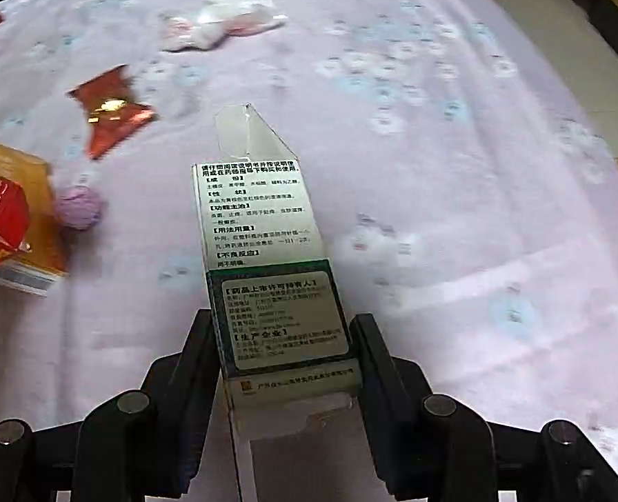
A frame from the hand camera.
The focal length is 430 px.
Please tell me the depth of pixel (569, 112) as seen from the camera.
About 25.7 cm.
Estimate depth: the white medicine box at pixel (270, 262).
About 11.3 cm.
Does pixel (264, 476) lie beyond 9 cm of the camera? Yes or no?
Yes.
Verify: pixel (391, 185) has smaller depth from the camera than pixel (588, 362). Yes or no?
No.
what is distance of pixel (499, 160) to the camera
About 24.2 cm.
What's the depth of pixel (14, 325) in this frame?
About 20.1 cm.
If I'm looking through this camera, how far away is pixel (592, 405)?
About 16.7 cm.
